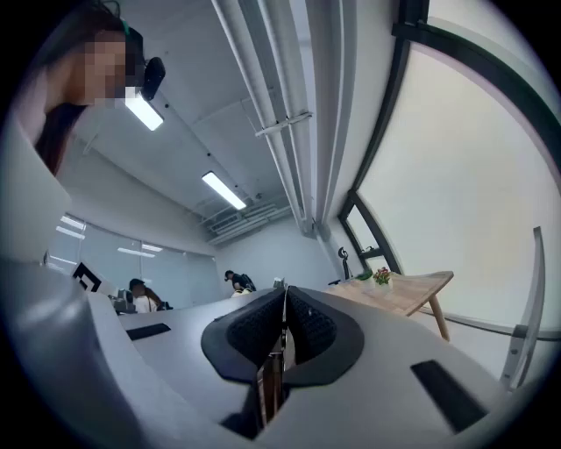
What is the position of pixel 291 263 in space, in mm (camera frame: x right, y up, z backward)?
(186, -1100, -3466)

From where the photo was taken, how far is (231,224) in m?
3.508

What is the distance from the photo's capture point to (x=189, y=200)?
9.242ft

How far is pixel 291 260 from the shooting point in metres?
3.498

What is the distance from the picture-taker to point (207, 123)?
4.961 ft

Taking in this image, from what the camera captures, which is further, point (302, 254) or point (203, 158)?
point (302, 254)

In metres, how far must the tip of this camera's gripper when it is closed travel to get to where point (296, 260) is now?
3.511

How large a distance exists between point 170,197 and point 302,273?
12.379 ft

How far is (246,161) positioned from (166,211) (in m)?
2.228

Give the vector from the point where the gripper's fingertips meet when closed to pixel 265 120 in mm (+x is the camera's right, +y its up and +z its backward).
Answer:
(-124, 745, -651)

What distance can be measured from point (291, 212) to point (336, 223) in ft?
5.186

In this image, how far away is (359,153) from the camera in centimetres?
107.1

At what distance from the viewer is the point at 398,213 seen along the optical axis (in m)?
1.060

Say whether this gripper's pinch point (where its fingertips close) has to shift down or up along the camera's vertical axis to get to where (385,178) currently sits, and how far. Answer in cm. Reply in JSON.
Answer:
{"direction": "up", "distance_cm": 48.3}

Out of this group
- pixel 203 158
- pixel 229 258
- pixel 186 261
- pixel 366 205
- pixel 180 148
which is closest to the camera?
pixel 366 205

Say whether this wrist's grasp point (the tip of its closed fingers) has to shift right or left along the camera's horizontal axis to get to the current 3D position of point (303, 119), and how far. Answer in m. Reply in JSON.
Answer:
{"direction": "right", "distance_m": 0.146}

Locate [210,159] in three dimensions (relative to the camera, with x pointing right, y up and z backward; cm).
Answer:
(-141.7, 122.4, -220.3)

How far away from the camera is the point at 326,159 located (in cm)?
133.5

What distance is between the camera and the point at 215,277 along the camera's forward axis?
11.140 feet

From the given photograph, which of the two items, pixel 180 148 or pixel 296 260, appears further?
pixel 296 260

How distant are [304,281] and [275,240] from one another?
1.382 m

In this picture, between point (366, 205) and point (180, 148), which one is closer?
point (366, 205)

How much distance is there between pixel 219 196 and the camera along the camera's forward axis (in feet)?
9.909

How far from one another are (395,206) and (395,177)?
295 mm

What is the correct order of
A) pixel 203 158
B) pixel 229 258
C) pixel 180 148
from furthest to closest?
pixel 229 258, pixel 203 158, pixel 180 148

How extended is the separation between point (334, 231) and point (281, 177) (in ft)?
5.287

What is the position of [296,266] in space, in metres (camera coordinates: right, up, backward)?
(0.325, -1.160, -3.418)
